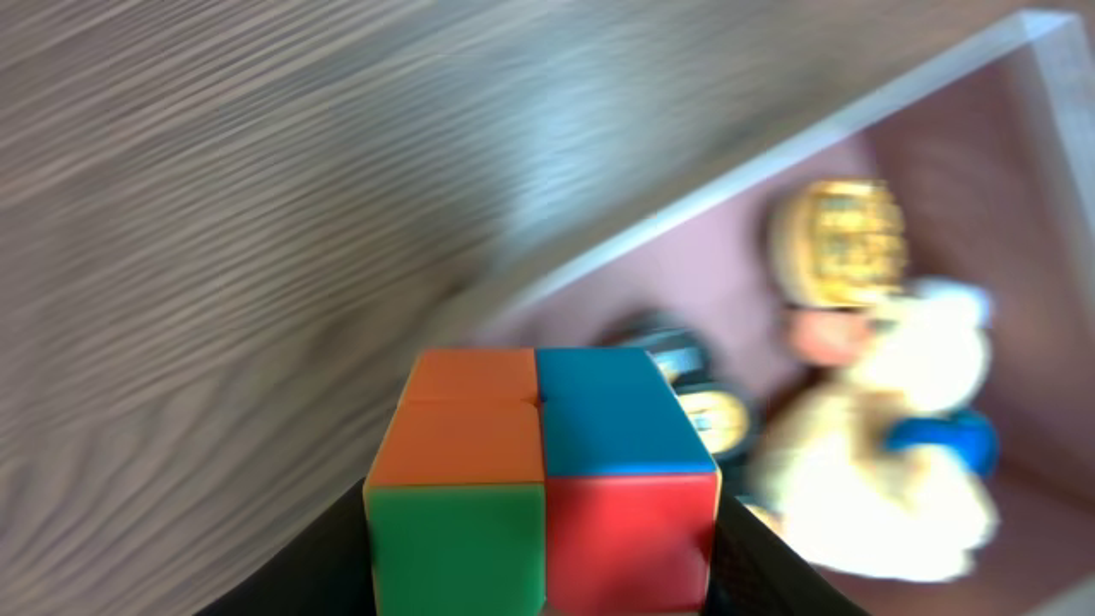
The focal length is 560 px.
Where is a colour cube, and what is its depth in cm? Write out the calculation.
Pixel: (541, 485)
Opposite edges: (366, 483), (719, 480)
Size in pixels = sqrt((719 - 366)^2 + (483 - 480)^2) = 353 px
Actual size: about 4.9 cm
Distance = focal length * actual size / size in pixels = 560 * 4.9 / 353 = 7.8 cm
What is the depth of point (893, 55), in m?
0.23
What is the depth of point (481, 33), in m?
0.22
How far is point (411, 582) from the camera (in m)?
0.08
